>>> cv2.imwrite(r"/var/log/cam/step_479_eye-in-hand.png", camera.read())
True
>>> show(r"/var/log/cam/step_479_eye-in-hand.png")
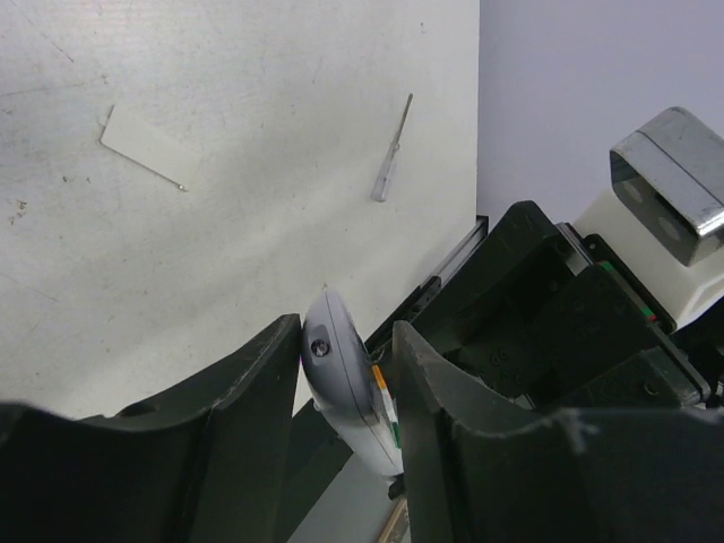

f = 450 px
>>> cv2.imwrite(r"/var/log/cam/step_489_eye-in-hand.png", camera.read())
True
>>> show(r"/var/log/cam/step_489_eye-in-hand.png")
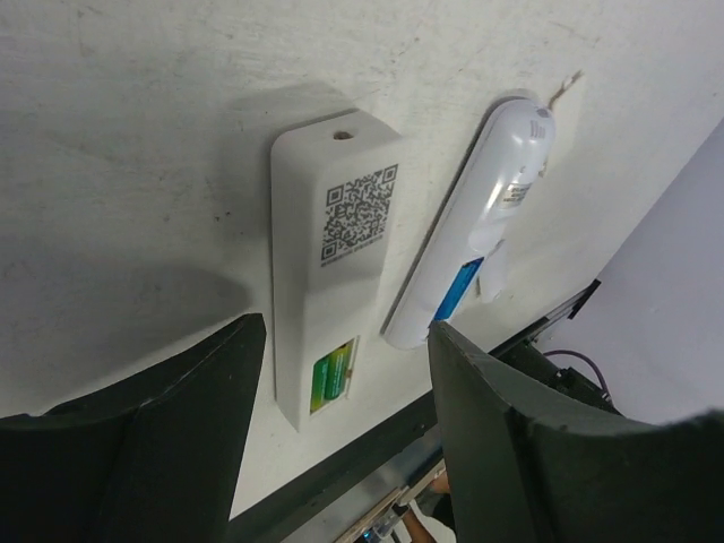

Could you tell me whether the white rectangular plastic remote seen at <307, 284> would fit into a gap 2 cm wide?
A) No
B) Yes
A) No
